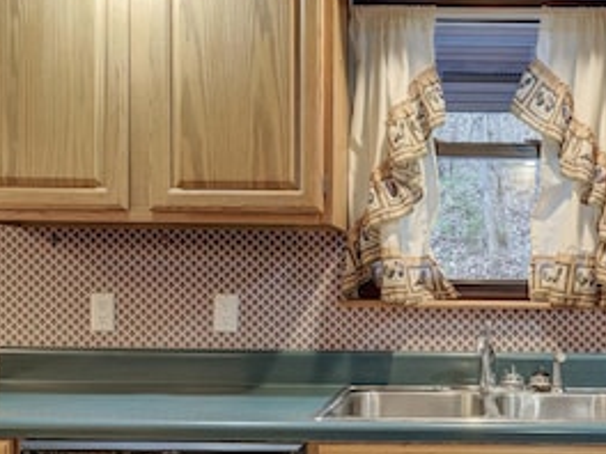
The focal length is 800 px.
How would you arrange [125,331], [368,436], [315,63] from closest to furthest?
[368,436] < [315,63] < [125,331]

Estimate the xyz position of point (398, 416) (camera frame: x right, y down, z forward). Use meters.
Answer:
(0.26, 0.53, 2.18)

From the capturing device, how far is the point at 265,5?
209cm

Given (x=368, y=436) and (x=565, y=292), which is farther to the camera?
(x=565, y=292)

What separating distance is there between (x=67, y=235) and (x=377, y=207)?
898mm

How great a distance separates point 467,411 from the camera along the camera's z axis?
2135mm

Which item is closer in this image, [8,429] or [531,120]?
[8,429]

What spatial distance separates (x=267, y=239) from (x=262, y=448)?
81cm

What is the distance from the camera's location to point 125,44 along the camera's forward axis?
2.15 m

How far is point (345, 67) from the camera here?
7.64ft

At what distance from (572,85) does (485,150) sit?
0.32 m

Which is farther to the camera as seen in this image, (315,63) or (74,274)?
(74,274)

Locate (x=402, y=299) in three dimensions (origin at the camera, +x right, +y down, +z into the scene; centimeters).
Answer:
(28, 20, 223)

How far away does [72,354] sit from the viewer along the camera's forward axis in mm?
2419

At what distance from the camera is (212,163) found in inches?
82.2

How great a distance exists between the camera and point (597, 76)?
7.28 feet

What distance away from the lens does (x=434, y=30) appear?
2.39 meters

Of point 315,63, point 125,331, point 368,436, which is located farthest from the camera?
point 125,331

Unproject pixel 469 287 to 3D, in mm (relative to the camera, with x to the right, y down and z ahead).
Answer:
(498, 181, 2352)

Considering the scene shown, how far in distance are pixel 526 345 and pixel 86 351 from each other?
1259 millimetres

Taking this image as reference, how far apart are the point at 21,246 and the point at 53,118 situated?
0.51 m

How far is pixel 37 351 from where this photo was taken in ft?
8.00

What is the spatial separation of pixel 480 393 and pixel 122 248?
111 centimetres
